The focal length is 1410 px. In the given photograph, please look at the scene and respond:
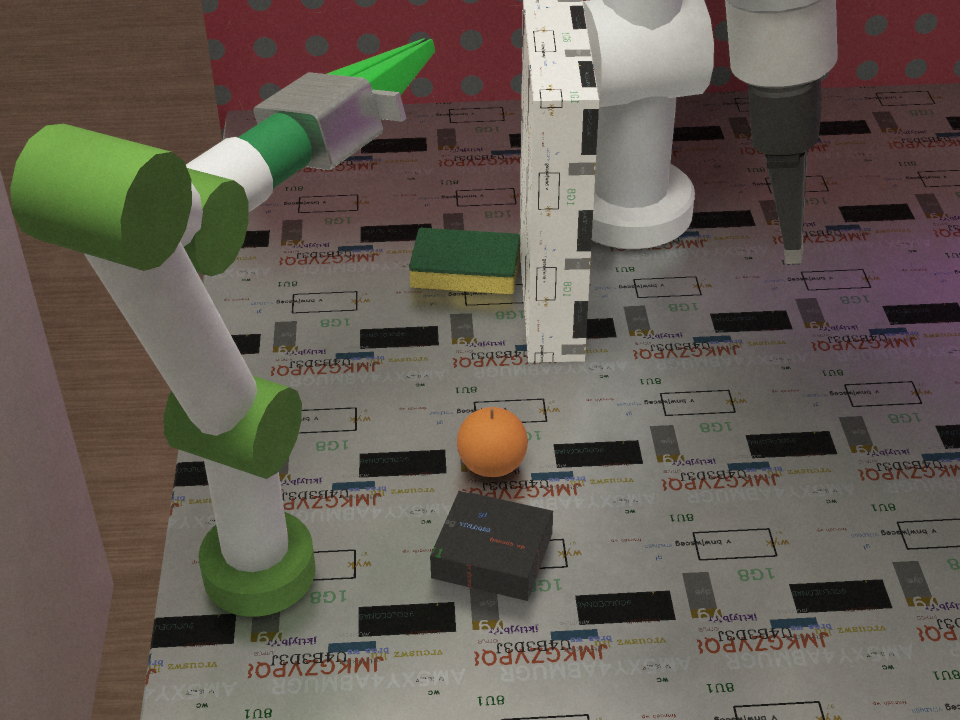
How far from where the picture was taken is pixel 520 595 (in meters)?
1.108

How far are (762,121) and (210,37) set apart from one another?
83.3 centimetres

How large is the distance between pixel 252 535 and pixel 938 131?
984 mm

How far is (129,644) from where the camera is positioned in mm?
2158

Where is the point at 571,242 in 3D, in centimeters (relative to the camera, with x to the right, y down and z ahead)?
(8.0, -10.3, 123.5)

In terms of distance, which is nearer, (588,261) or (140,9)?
(588,261)

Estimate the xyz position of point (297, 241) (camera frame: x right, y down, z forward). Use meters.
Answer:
(-0.191, -0.124, 1.475)

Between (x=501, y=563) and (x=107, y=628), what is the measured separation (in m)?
1.257

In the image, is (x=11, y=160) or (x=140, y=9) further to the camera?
(x=140, y=9)

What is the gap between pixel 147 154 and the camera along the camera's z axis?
773mm

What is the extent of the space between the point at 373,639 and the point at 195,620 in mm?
141

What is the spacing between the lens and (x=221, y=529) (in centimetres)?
107.1

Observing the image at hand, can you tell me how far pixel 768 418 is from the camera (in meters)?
1.267

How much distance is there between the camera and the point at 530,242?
4.054ft

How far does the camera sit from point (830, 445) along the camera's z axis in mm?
1240

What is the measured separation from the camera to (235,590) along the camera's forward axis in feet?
3.543

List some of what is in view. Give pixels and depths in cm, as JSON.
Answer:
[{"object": "sponge", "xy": [465, 261], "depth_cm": 140.1}]

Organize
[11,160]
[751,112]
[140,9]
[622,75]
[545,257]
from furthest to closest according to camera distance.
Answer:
[140,9] → [11,160] → [622,75] → [545,257] → [751,112]
